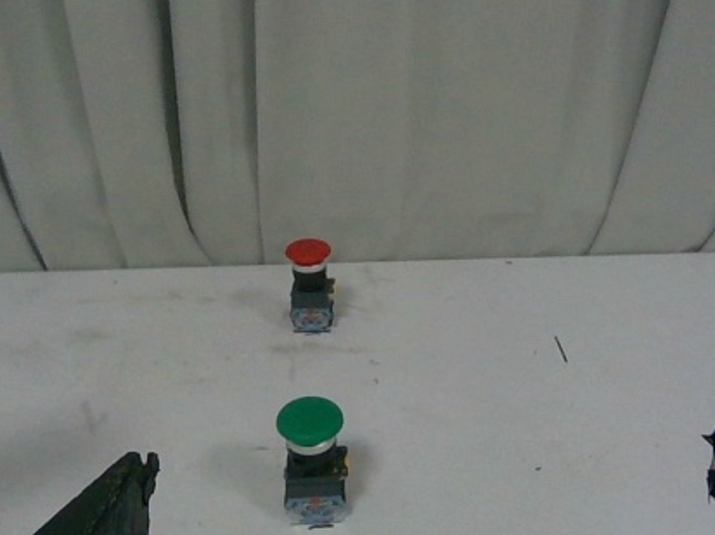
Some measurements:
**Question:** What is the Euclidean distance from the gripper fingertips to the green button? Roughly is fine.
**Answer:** Around 29cm

